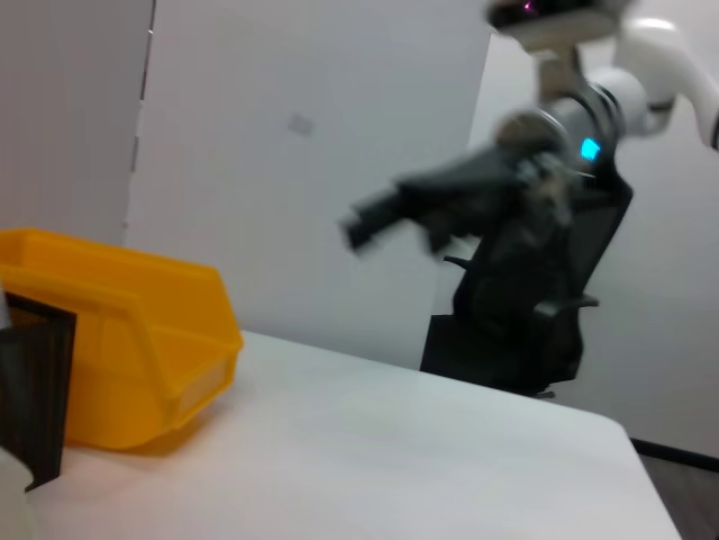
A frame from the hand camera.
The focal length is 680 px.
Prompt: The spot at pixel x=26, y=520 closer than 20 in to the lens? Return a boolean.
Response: True

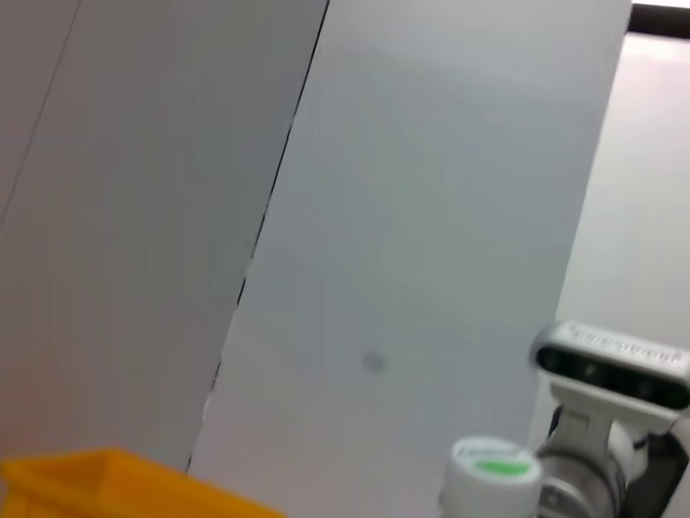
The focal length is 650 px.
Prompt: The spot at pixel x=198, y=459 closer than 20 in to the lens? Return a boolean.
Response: False

